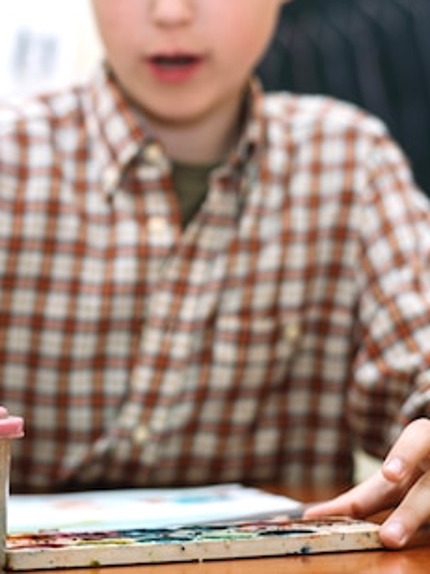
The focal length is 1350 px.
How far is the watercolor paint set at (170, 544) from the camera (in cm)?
64.7
